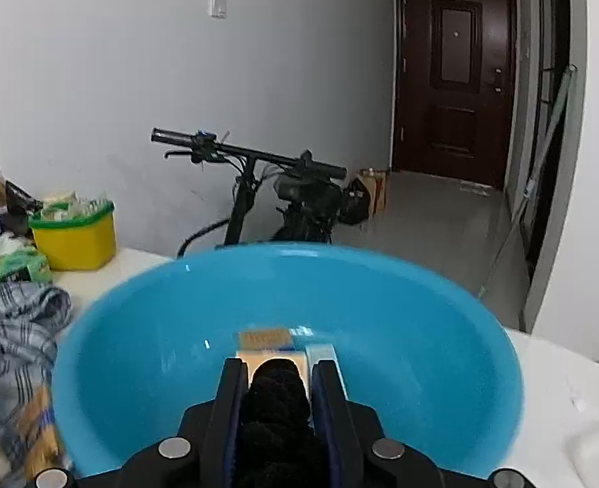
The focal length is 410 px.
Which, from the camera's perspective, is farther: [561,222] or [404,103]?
[404,103]

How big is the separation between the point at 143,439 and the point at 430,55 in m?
4.06

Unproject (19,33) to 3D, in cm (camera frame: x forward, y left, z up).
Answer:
(64.7, 60.5, 48.1)

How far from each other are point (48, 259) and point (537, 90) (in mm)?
3114

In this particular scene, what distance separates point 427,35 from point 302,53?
2256 mm

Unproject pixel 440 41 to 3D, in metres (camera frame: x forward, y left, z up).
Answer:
(3.422, -1.386, 1.975)

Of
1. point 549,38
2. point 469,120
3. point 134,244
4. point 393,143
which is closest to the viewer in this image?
point 134,244

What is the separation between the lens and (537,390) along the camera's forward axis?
1.170 feet

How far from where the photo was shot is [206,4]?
1196mm

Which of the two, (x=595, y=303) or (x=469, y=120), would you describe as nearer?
(x=595, y=303)

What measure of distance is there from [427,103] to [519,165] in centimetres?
118.7

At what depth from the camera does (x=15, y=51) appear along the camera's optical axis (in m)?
0.65

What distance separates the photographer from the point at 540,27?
226.7cm

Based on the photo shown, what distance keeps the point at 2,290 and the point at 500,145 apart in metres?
4.02

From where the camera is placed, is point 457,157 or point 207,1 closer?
point 207,1

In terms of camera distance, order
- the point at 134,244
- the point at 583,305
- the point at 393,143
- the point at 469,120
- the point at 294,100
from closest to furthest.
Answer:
1. the point at 134,244
2. the point at 583,305
3. the point at 294,100
4. the point at 469,120
5. the point at 393,143

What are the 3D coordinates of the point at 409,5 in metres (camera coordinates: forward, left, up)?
(3.403, -1.119, 2.357)

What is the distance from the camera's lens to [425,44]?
137.72 inches

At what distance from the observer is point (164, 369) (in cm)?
35.8

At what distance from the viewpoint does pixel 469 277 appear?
224.0cm

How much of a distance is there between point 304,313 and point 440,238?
2.53 m

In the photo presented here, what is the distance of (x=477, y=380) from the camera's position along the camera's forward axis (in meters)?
0.26

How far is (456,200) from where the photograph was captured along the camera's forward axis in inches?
137.99
